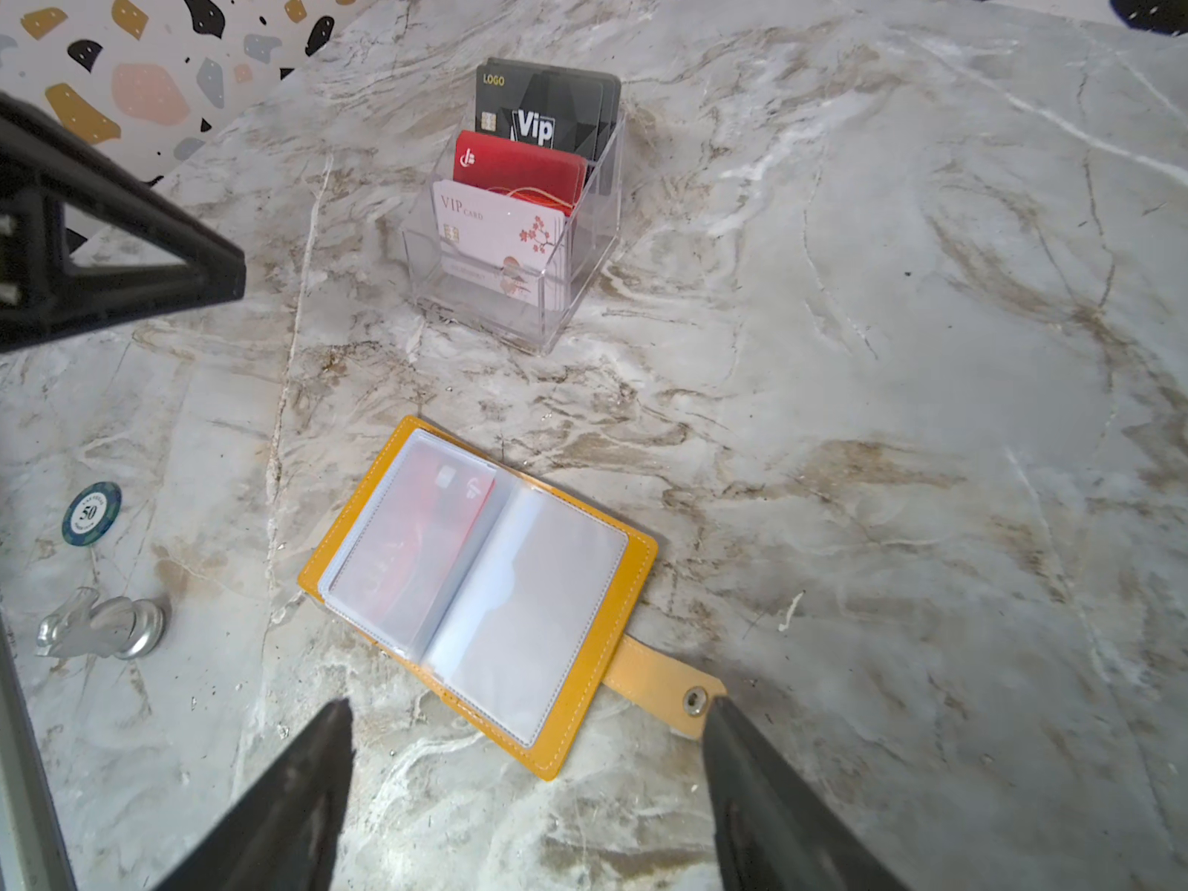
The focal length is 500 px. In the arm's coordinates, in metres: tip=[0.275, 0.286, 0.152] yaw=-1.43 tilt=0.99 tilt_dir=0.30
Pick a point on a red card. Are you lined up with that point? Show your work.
Red card: at (526, 171)
Where the gripper would land if it went straight down: (598, 730)
Offset right in the picture: about -0.015 m
Offset up in the picture: about 0.259 m
Picture right, in the arm's axes = (cos(yaw), sin(yaw)) = (cos(-1.43), sin(-1.43)) = (0.140, -0.990)
Picture up, in the arm's axes = (-sin(yaw), cos(yaw)) = (0.990, 0.140)
Move = offset right * picture right + offset up * picture up = -0.015 * (0.140, -0.990) + 0.259 * (0.990, 0.140) = (0.254, 0.051) m
Goal = tip + move = (0.275, 0.286) + (0.254, 0.051) = (0.529, 0.337) m
Length of the move = sqrt(0.254^2 + 0.051^2) = 0.259 m
Lined up (within 0.02 m)? 0.259 >= 0.02, so no
